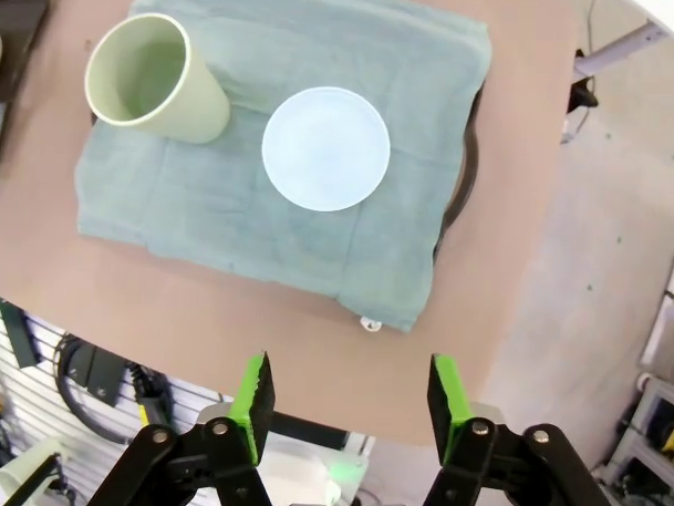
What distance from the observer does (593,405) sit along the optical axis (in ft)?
4.52

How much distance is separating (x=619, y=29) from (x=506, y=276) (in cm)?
160.4

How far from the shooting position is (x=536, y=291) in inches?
52.29

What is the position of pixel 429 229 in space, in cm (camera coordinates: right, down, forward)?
(9.4, -2.4, 40.0)

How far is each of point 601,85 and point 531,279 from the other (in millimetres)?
835

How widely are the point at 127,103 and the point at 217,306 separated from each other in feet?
0.76

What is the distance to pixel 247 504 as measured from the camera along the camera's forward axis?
7.4 cm

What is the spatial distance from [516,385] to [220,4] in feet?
4.91

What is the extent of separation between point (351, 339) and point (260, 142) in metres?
0.23

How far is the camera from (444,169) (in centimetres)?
39.8

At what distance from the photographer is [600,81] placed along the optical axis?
4.086 ft

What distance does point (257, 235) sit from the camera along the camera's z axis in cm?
40.0

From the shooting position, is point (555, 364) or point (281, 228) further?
point (555, 364)

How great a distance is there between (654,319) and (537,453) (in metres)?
1.84

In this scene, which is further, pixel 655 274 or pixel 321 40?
pixel 655 274

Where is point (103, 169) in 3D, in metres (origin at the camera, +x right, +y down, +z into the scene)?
(-0.255, -0.091, 0.382)

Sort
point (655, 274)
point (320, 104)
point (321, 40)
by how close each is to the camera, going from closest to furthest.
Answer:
point (320, 104) → point (321, 40) → point (655, 274)

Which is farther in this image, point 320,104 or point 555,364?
point 555,364

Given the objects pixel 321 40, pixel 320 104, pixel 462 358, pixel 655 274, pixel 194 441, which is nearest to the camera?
pixel 194 441

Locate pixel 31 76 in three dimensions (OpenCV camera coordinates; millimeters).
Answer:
(-411, -238, 391)

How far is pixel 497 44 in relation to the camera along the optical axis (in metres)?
0.39

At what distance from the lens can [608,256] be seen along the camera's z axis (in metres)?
1.31

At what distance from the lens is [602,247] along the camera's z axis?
51.63 inches
